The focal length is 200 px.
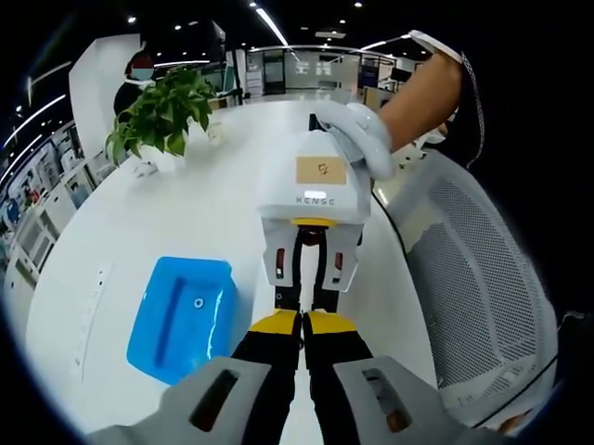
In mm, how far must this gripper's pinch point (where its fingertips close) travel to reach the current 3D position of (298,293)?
52

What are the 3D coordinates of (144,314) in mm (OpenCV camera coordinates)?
(-199, 116, 171)

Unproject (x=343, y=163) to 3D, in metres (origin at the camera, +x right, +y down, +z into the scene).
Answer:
(0.023, -0.031, 0.096)

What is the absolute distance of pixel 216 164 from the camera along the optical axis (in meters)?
0.55

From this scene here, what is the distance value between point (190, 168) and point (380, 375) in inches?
26.35

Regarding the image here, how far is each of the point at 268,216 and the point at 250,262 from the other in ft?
0.68

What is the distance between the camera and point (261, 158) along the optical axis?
55.8cm

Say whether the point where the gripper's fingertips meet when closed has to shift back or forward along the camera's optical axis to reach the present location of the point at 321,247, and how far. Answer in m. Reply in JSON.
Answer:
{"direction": "forward", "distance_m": 0.052}

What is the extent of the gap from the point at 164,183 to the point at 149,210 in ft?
0.45

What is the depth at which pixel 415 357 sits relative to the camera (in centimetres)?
17.5

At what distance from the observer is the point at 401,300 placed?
0.24 metres

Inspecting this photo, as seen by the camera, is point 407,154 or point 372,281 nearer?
point 372,281

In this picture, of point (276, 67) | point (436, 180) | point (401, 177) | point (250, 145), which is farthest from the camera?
point (276, 67)

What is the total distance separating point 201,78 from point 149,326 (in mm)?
667

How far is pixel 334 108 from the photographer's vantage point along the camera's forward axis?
0.309ft

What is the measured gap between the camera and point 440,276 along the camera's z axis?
9.84 inches

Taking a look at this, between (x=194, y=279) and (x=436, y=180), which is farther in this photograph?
(x=436, y=180)

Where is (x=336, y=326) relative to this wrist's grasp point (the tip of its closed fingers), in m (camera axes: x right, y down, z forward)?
(0.015, -0.008, -0.029)

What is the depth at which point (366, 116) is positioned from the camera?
8.9cm

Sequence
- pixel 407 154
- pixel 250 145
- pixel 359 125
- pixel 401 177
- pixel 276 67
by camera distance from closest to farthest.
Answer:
pixel 359 125, pixel 250 145, pixel 401 177, pixel 407 154, pixel 276 67

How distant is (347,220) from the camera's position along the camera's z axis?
0.10 metres

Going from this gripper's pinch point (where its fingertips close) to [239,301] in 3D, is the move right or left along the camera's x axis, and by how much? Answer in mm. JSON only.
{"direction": "left", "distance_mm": 86}

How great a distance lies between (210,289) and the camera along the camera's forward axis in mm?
254

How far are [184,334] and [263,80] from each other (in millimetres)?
6555

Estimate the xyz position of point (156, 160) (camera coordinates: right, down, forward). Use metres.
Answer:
(-0.502, -0.222, 0.526)

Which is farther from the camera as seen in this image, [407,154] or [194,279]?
[407,154]
